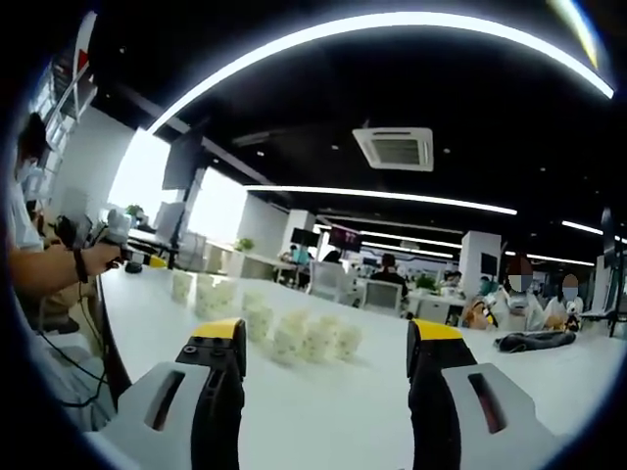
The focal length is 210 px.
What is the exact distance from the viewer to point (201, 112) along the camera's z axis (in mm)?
2875

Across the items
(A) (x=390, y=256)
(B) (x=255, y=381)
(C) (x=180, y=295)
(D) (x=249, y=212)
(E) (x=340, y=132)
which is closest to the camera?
(B) (x=255, y=381)

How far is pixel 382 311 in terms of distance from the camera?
213.9 centimetres

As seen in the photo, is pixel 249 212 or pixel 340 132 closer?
pixel 340 132

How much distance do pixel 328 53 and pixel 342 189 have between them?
10.107 ft

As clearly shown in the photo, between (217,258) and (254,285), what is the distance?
412.7 centimetres

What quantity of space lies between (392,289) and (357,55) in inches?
98.03

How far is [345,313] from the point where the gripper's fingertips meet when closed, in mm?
915

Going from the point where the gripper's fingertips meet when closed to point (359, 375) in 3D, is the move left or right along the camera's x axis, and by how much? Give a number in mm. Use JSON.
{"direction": "right", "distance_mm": 65}

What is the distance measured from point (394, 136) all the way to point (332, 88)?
36.86 inches

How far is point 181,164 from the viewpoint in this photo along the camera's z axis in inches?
35.35

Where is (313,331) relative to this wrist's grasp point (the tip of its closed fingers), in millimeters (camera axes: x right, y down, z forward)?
(-33, 167, 278)

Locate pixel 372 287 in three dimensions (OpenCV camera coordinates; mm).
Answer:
(547, 666, 2218)

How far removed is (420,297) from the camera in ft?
8.31

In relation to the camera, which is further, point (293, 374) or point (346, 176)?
point (346, 176)

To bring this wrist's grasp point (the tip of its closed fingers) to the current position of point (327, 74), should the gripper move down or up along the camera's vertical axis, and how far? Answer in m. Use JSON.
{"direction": "up", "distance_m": 1.780}

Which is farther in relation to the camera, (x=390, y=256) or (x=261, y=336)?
(x=390, y=256)

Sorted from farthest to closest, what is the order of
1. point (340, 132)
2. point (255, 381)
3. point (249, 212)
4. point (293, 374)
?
point (249, 212)
point (340, 132)
point (293, 374)
point (255, 381)

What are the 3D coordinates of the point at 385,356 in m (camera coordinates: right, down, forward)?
(0.174, 0.364, 0.485)

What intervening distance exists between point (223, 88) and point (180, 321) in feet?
10.43

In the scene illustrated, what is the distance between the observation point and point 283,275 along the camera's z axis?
474.9 cm

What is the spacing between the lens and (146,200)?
10.936 ft

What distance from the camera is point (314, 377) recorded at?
33.1 cm

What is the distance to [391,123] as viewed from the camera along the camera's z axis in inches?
84.27

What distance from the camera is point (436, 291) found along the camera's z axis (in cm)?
308.8

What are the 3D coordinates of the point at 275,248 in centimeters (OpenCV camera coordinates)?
(-167.2, 70.1, 705.9)

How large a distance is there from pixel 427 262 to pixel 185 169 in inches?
246.54
